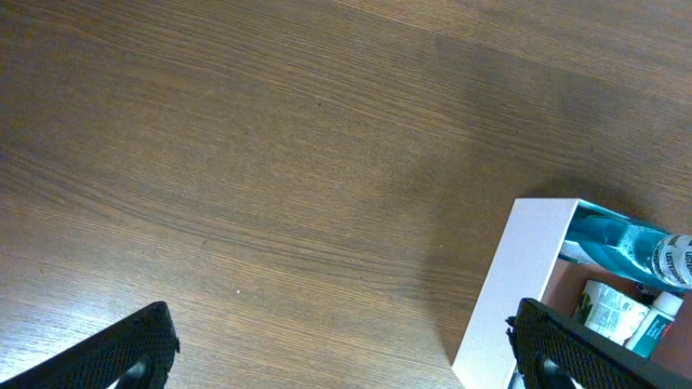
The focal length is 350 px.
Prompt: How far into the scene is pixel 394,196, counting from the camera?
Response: Maybe 36.1 centimeters.

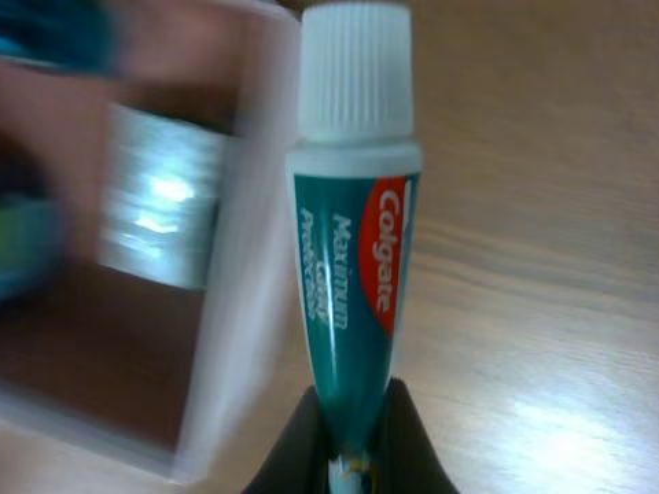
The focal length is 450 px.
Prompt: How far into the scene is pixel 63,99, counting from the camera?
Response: Maybe 25.4 centimeters.

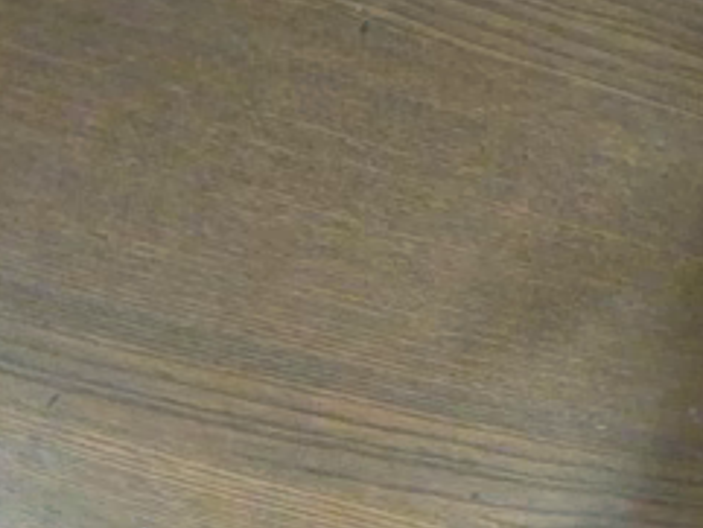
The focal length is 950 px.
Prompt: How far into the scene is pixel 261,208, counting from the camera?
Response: Maybe 36.3 centimeters.

